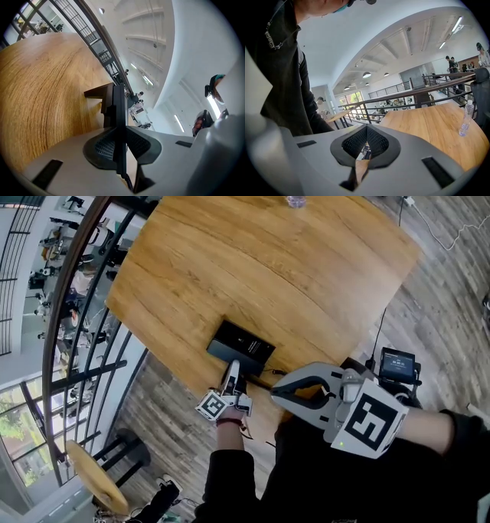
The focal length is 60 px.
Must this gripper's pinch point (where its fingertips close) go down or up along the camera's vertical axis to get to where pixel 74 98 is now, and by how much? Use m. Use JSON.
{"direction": "up", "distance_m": 0.052}

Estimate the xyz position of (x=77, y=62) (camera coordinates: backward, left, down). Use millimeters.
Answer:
(-170, 171, -136)

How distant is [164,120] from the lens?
144.69 inches

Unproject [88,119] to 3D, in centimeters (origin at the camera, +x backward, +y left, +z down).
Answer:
(-12.6, 8.1, 5.4)

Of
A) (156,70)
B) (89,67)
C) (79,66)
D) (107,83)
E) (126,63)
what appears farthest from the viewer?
(126,63)

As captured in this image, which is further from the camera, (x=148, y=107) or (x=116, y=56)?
(x=148, y=107)

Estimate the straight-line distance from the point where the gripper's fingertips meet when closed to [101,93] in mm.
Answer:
85

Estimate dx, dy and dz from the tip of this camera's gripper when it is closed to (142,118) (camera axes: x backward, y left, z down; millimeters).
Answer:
(-4242, -1650, 1582)

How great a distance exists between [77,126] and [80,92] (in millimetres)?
90

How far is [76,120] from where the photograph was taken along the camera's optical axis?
9.4cm

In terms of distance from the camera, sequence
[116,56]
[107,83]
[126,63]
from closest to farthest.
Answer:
[107,83]
[116,56]
[126,63]

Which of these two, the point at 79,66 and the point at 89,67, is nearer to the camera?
the point at 79,66

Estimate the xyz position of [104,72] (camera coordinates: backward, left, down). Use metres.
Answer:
(-0.585, 0.183, -0.280)

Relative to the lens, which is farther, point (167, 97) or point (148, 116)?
point (148, 116)

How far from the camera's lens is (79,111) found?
0.368 feet

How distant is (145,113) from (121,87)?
15.954 feet

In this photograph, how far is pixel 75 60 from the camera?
0.163 meters

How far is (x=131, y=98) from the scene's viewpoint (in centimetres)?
152.9

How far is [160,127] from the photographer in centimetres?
363.6

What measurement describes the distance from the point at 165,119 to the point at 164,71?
4.026 m

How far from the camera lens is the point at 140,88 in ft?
16.449

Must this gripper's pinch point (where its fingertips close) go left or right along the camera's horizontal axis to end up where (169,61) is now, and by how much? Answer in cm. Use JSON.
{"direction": "right", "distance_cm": 110.4}

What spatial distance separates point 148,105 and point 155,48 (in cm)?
400.5

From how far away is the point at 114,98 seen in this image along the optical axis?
0.109m

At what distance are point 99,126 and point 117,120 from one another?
0.087 meters

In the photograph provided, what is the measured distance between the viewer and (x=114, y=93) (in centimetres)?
11.2

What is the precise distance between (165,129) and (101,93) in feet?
17.466
